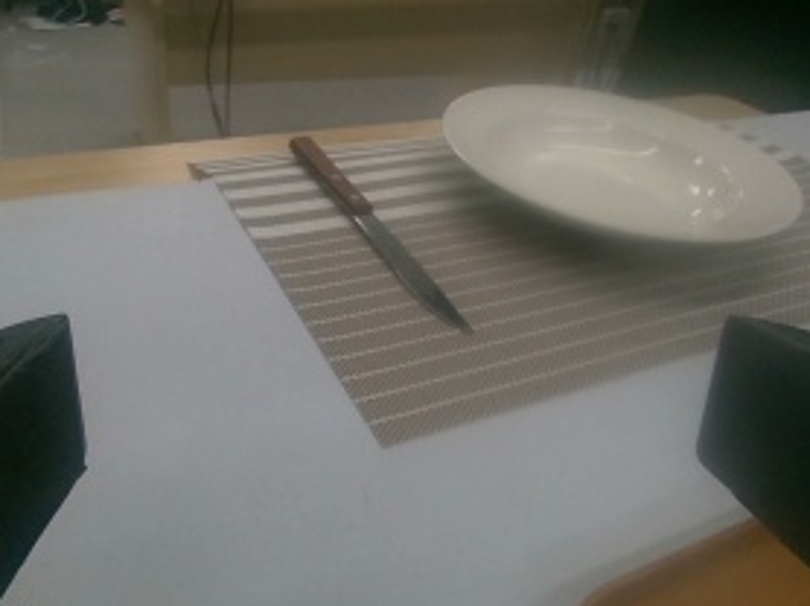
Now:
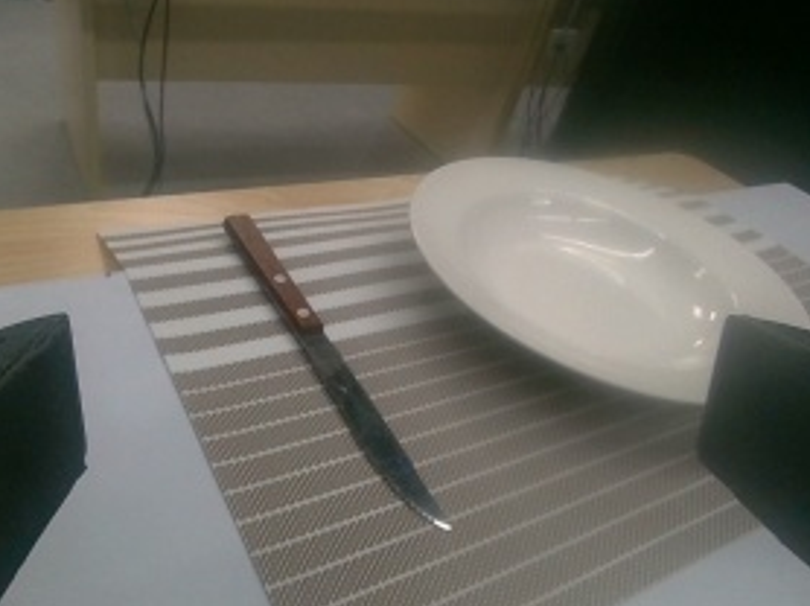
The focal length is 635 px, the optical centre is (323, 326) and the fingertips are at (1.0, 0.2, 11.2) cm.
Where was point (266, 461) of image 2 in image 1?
[328, 290]
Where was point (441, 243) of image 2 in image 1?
[470, 143]
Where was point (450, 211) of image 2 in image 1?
[477, 124]
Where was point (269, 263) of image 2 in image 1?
[329, 169]
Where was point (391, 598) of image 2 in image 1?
[425, 369]
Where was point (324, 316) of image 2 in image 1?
[376, 204]
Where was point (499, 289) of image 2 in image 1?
[521, 177]
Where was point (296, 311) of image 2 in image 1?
[350, 197]
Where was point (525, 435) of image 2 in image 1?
[544, 279]
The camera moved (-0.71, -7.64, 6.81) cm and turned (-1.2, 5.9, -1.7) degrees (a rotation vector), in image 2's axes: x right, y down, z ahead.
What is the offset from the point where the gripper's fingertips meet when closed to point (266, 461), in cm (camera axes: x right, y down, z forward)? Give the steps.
Match in image 1: (328, 290)
Lens distortion: small
With the camera's turn undone = (328, 290) rotated by (1.2, -5.9, 1.7) degrees = (264, 276)
Disparity in y = 276 − 461 = -185 px
Pixels from centre = 276 − 326 = -50 px
Depth = (focal length × move down − pixels from centre × move ahead) / disparity = (635 × (-7.64) − (-50) × 6.81) / (-185) = (-4851.4 − (-340.5)) / (-185) = -4510.9 / (-185) = 24.4 cm
Right of the camera = (x − centre x) × depth / focal length = (266 − 323) × 24.4 / 635 = -2.2 cm
Down from the camera = (y − centre y) × depth / focal length = (461 − 326) × 24.4 / 635 = 5.2 cm
From the fingertips = (right, down, depth) − fingertips = (-2.2, 5.2, 24.4) − (1.0, 0.2, 11.2) = (-3.2, 5.0, 13.2) cm
Between the fingers? no
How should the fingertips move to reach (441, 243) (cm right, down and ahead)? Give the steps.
Match in image 1: (470, 143)
Lens distortion: small
With the camera's turn undone = (470, 143) rotated by (1.2, -5.9, 1.7) degrees = (409, 136)
Disparity in y = 136 − 243 = -107 px
Pixels from centre = 136 − 326 = -190 px
Depth = (focal length × move down − pixels from centre × move ahead) / disparity = (635 × (-7.64) − (-190) × 6.81) / (-107) = (-4851.4 − (-1293.9)) / (-107) = -3557.5 / (-107) = 33.2 cm
Right of the camera = (x − centre x) × depth / focal length = (441 − 323) × 33.2 / 635 = 6.2 cm
Down from the camera = (y − centre y) × depth / focal length = (243 − 326) × 33.2 / 635 = -4.3 cm
From the fingertips = (right, down, depth) − fingertips = (6.2, -4.3, 33.2) − (1.0, 0.2, 11.2) = (5.2, -4.5, 22.0) cm
Between the fingers? no
